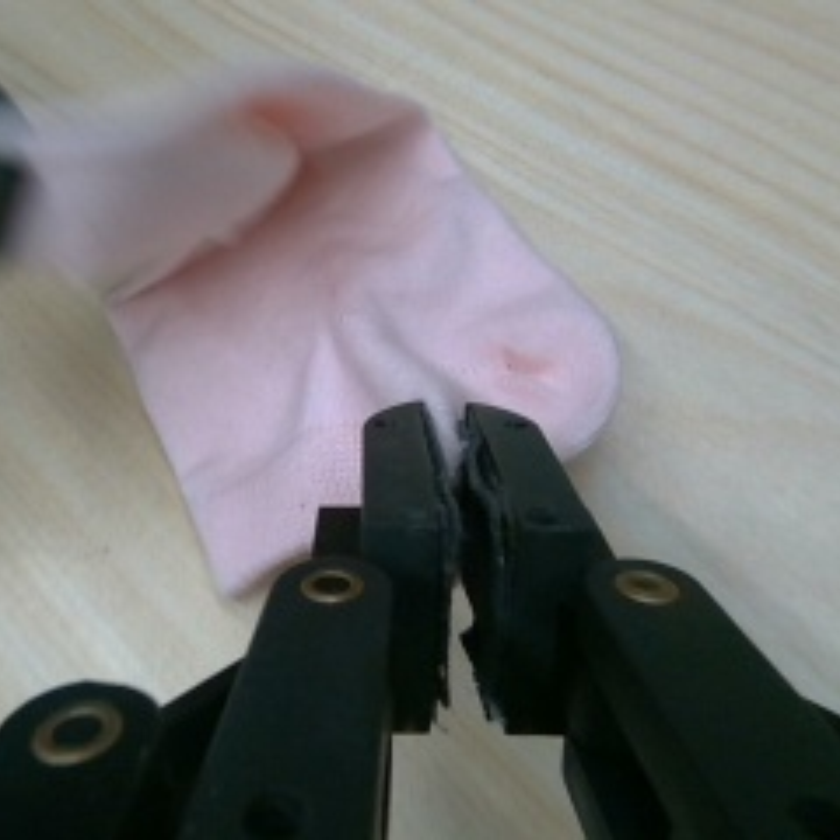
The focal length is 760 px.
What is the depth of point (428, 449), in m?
0.09
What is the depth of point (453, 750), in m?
0.12
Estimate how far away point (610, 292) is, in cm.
14.4
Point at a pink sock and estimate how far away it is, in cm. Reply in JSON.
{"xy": [330, 288], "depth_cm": 13.3}
